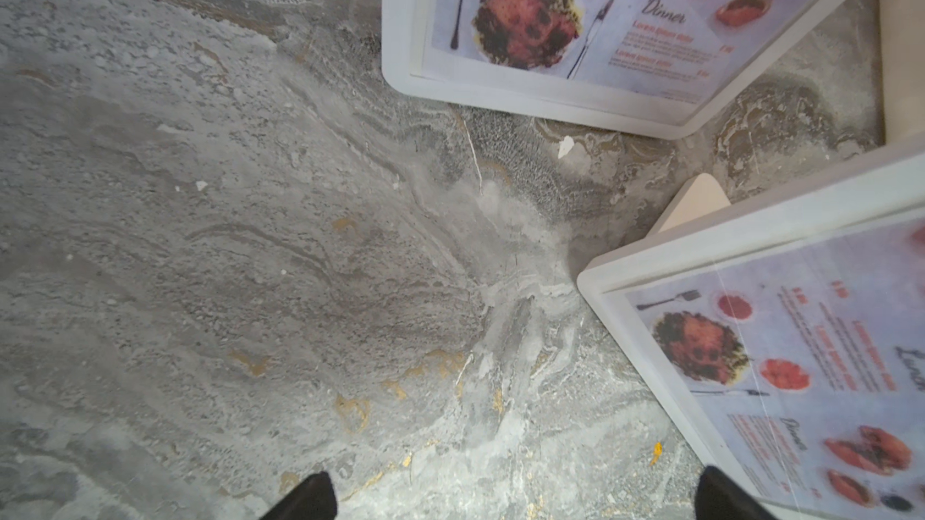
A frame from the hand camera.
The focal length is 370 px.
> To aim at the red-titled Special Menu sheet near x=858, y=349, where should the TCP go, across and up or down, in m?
right by 0.112 m; up by 0.014 m
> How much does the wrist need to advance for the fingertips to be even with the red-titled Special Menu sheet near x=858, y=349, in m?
approx. 0.034 m
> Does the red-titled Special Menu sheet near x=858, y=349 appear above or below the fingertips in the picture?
above
